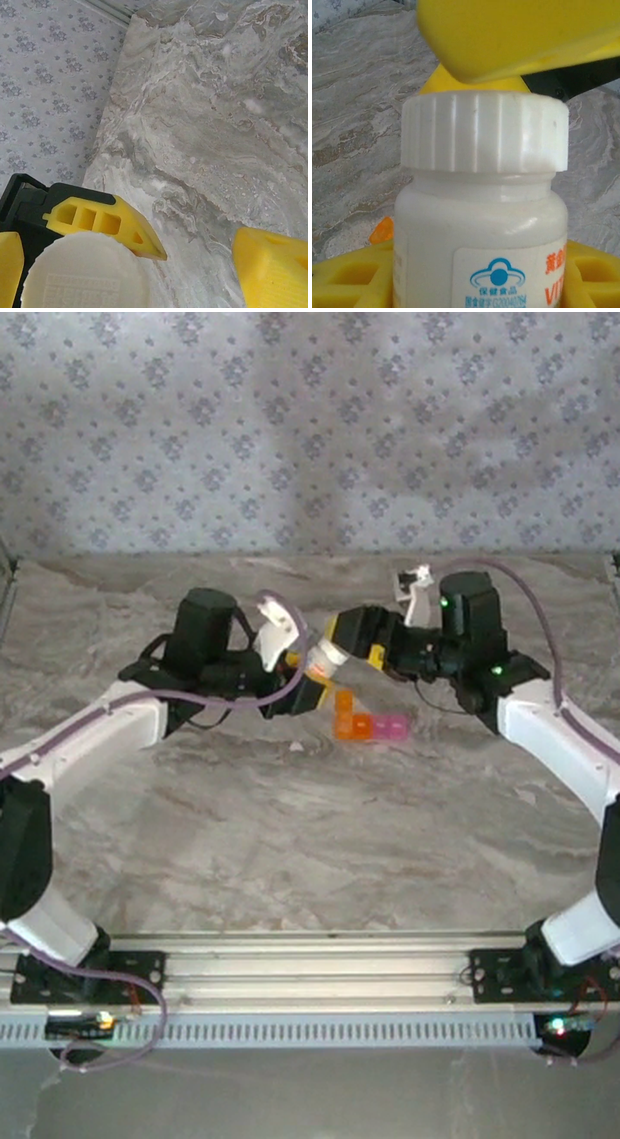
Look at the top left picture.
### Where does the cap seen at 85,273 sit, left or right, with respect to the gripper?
left

